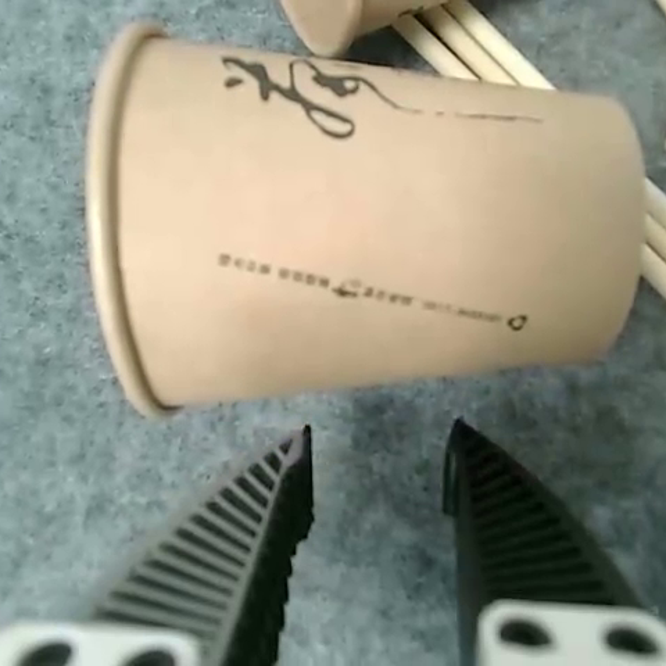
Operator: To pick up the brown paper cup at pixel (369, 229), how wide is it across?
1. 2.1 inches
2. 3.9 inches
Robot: 1.
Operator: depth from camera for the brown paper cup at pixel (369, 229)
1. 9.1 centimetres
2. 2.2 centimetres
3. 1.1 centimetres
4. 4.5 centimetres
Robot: 1.
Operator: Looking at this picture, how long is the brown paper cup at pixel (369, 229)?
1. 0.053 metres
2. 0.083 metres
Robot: 2.
